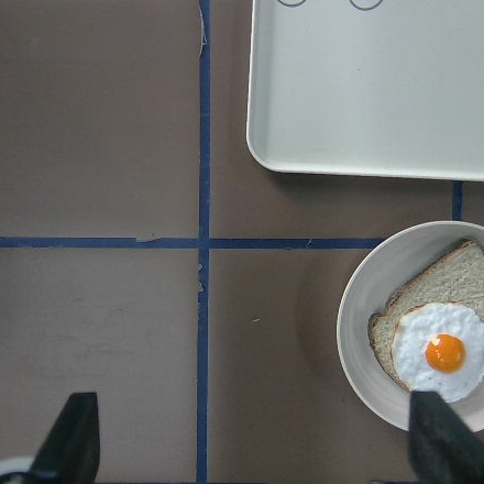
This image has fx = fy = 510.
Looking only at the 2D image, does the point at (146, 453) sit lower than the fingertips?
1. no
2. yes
2.

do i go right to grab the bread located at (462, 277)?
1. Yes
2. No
1.

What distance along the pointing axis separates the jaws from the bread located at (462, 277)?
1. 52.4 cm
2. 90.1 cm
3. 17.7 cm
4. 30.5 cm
4.

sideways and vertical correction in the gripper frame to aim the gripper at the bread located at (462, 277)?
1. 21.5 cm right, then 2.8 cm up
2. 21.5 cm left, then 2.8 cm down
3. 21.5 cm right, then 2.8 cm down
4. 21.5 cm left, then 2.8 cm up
3.

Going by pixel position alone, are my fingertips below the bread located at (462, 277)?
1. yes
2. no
1.

